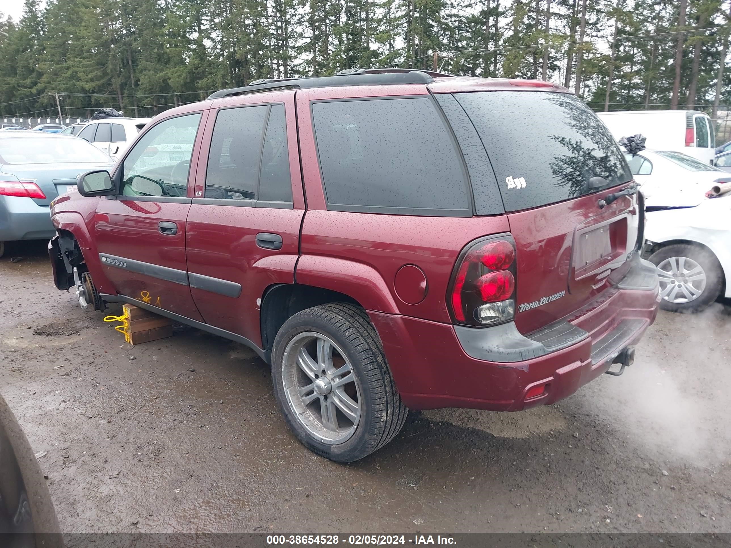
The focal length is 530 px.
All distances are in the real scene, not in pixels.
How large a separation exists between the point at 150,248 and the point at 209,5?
52792 mm

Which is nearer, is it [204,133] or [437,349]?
[437,349]

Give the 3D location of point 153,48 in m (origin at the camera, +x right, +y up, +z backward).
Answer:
(-21.68, 23.11, -53.84)

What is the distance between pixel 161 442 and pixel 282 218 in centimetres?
147

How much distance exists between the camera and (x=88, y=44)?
57.6 meters

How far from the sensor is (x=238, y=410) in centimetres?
333

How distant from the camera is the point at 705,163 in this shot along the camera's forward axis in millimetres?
9008

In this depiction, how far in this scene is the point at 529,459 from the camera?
9.15ft

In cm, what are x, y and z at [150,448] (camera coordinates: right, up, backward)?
(-121, -98, -295)

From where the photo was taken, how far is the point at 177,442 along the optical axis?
2998 mm

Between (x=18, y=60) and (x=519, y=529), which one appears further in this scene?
(x=18, y=60)

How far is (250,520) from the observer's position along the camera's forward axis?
2.40 m

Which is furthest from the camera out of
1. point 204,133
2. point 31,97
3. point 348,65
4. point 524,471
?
point 31,97

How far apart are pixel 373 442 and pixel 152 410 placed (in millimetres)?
1608

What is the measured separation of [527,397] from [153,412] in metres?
2.34

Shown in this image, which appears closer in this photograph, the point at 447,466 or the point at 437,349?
the point at 437,349

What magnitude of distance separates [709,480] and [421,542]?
4.91 ft

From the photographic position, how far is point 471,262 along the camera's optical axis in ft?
6.90

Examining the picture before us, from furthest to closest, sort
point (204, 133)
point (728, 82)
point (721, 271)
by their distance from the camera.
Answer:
point (728, 82), point (721, 271), point (204, 133)

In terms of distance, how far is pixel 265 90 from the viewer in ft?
10.4

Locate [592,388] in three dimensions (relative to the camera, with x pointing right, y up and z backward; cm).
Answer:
(152, -77, -352)

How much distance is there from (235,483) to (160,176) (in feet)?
7.13

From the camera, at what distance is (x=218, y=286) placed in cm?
321
